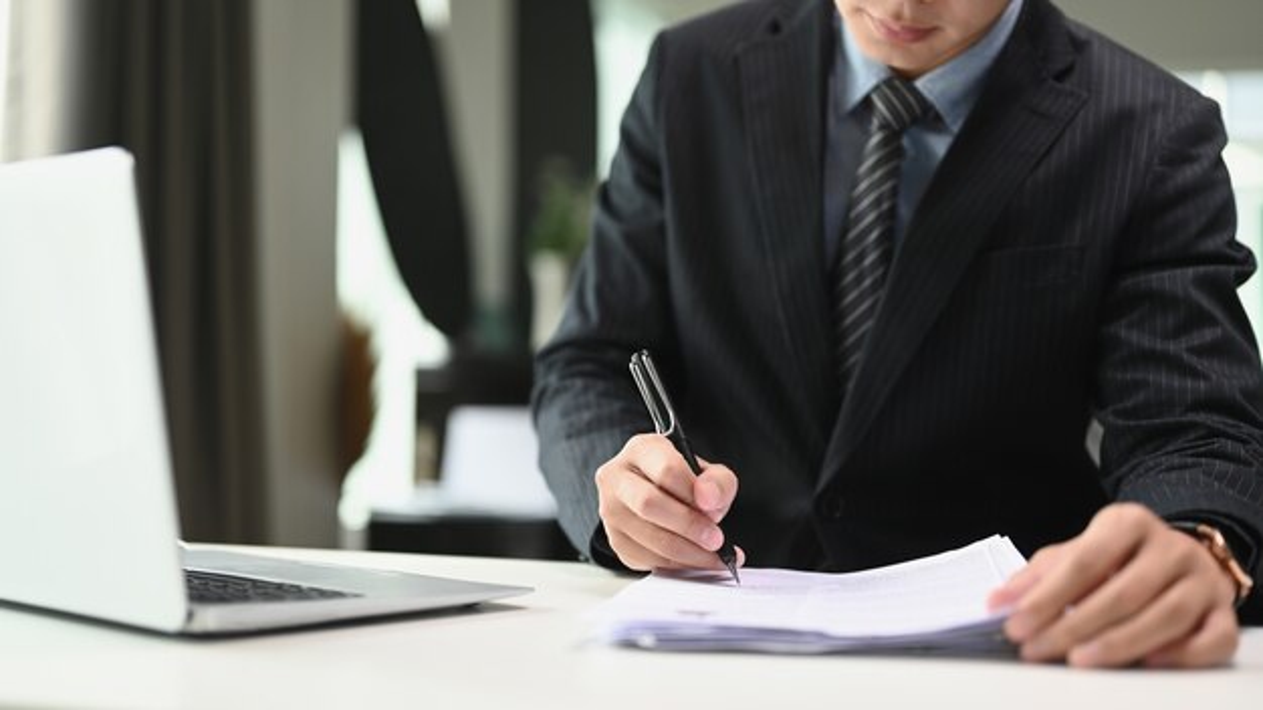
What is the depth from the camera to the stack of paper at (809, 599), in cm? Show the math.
Opposite edges: (598, 618), (1024, 566)
Actual span across the line of sight ≈ 29.0 cm
Apparent span = √((1024 − 598)² + (618 − 566)²) = 429 px
Focal length ≈ 1570 px
Distance from the camera = focal length × actual span ÷ apparent span = 1570 × 29.0 ÷ 429 = 106.1 cm
